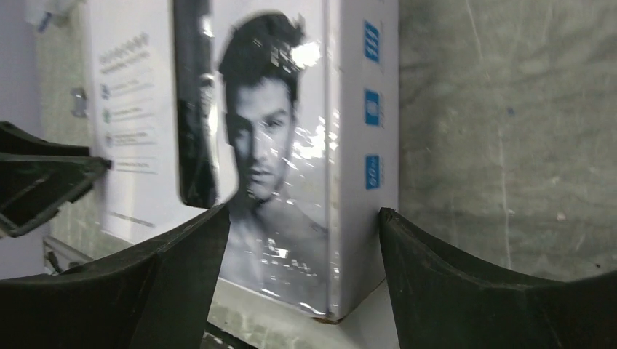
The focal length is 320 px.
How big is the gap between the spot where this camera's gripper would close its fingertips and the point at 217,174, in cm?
5.6

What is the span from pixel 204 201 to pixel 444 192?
131 mm

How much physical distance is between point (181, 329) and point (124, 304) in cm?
3.5

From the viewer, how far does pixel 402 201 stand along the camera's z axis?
17.2 centimetres

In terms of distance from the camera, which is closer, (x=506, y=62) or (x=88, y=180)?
(x=506, y=62)

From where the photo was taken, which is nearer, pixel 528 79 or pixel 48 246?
pixel 528 79

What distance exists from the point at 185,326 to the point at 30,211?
251 mm

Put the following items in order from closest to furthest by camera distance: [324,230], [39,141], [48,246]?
[324,230], [39,141], [48,246]

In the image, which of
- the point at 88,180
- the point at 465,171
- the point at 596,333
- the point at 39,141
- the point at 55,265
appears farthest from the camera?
the point at 55,265

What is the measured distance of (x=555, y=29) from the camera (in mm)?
127

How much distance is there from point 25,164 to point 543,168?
0.355 meters

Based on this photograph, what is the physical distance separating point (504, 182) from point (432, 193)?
3.3cm

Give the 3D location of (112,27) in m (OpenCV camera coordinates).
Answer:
(-0.158, -0.114, 0.244)

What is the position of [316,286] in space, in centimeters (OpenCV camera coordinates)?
(0.1, 4.8, 13.3)

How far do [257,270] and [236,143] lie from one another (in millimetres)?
64

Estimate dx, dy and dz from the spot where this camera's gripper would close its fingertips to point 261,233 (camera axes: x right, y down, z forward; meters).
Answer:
(-0.020, 0.011, 0.003)

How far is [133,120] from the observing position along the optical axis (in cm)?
23.4

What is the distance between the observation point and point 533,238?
0.137 meters

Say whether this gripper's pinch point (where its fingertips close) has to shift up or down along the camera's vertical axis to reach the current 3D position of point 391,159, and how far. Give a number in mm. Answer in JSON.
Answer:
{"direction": "up", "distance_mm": 25}

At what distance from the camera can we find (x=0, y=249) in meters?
0.608

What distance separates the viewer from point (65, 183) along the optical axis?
0.267 metres

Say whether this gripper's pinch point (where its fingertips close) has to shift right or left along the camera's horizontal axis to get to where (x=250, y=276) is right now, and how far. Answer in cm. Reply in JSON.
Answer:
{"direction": "left", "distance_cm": 2.6}

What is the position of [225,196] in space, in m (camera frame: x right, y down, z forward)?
(-0.047, 0.013, 0.168)

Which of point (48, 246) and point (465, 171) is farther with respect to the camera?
point (48, 246)

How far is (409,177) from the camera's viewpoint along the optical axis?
0.556ft

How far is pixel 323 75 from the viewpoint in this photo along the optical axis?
125 millimetres

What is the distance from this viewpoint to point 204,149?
0.179 m
